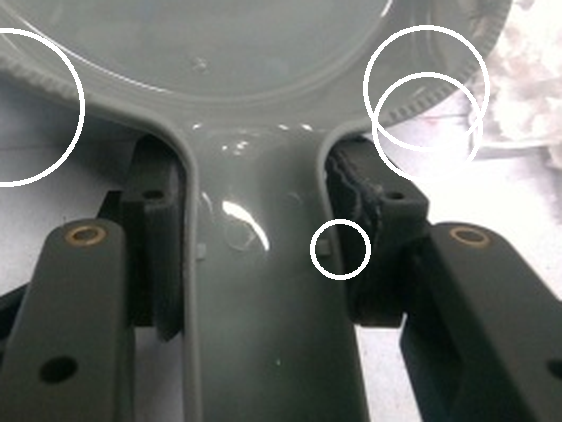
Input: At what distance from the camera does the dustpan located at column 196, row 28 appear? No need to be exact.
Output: 12 cm
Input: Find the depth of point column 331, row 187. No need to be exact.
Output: 10 cm
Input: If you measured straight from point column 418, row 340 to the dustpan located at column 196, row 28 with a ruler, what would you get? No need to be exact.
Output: 9 cm
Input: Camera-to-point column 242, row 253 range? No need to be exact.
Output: 9 cm
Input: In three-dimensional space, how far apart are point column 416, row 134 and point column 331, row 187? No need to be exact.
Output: 6 cm
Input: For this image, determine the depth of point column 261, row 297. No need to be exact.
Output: 9 cm
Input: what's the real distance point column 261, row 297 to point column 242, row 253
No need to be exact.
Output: 1 cm
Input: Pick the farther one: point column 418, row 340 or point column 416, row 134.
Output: point column 416, row 134
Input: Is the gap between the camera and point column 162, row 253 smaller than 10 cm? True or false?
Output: true
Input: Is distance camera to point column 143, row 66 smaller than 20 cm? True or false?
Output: true
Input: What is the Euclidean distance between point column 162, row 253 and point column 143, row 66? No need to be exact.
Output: 6 cm
